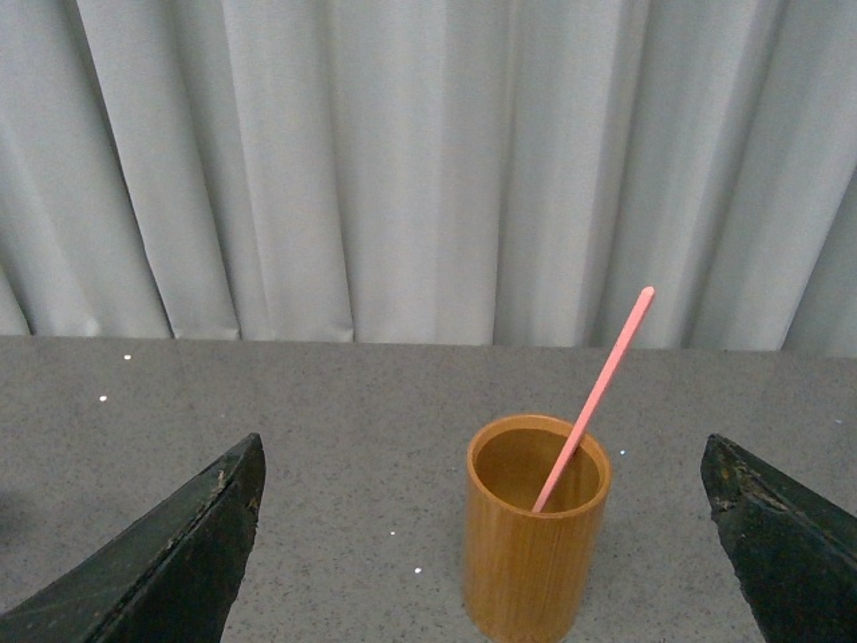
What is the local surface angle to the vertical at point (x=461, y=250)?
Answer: 1°
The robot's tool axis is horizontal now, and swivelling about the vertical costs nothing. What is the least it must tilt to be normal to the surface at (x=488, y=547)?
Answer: 1°
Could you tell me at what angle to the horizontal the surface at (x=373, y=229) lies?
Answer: 90°
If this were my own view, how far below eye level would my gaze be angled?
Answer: 31°
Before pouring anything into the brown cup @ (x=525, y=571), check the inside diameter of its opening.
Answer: 72 mm
